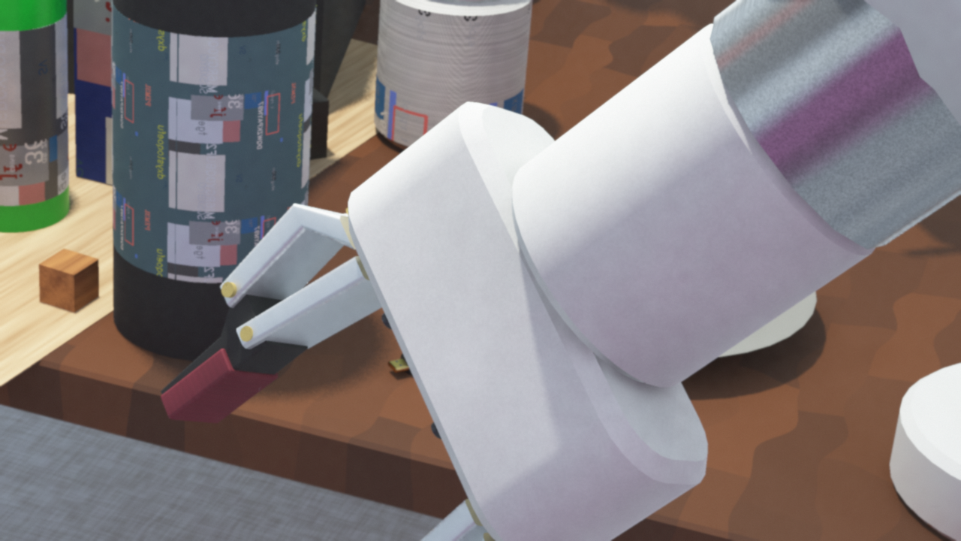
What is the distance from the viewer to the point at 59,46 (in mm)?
1021

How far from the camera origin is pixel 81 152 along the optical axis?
1.101 m

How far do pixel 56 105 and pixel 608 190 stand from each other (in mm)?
574

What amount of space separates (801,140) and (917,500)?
41.5 centimetres

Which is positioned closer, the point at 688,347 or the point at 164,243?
the point at 688,347

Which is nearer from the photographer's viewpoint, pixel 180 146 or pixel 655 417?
pixel 655 417

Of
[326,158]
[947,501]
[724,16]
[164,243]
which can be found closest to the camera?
[724,16]

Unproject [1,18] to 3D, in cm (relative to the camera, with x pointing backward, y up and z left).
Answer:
(-99.5, 11.9, 22.6)

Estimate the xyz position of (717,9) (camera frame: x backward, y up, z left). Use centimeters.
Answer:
(-142.2, 17.6, -16.0)

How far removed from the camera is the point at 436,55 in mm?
1133

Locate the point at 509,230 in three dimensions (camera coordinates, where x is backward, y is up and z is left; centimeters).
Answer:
(-54.0, 1.0, -0.7)

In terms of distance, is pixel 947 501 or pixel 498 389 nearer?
pixel 498 389

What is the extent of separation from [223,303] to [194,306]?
0.013m

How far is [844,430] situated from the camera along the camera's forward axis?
93.6 centimetres

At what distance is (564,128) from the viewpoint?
47.97 inches

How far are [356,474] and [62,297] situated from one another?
0.575 feet

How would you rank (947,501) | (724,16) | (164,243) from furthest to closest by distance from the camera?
(164,243) → (947,501) → (724,16)

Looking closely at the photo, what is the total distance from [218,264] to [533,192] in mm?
416

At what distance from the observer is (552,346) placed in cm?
52.9

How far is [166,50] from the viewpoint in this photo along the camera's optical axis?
0.882 m

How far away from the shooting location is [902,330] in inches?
40.40

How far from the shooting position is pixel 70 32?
1.191 m

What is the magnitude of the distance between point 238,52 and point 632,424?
408mm
